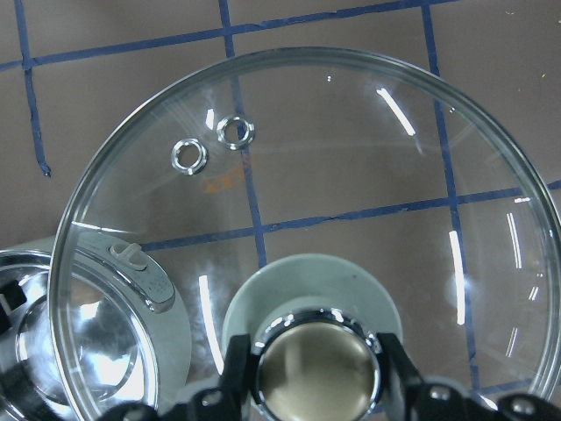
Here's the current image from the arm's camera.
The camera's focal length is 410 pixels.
(1) What's the camera depth reading for the spot at [222, 117]?
Options: 24.3cm | 34.7cm
Solution: 24.3cm
(2) Given the spot at [287, 374] and the spot at [355, 192], return the one farther from the camera.
Options: the spot at [355, 192] | the spot at [287, 374]
Solution: the spot at [355, 192]
(3) Report the depth value at the spot at [344, 195].
Options: 102.8cm | 48.2cm
Solution: 48.2cm
(4) What depth would a depth sensor at the camera report for the spot at [415, 254]?
Options: 97.3cm | 48.3cm
Solution: 48.3cm
(5) How far does the camera sit from the spot at [515, 55]?
Options: 89.7cm | 48.0cm | 25.6cm
Solution: 48.0cm
(6) If I'm looking through this camera, how far away is the spot at [433, 222]?
Options: 12.6cm | 6.5cm | 48.2cm | 24.7cm
Solution: 48.2cm
